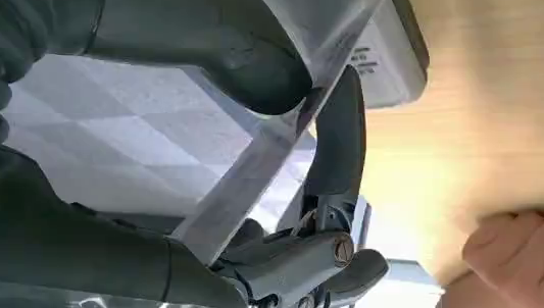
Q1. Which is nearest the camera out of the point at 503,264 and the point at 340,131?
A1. The point at 340,131

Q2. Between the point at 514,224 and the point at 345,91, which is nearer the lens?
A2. The point at 345,91

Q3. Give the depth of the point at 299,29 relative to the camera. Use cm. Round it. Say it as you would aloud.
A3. Fifteen centimetres

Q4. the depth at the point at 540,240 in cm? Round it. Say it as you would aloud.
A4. Twenty-nine centimetres

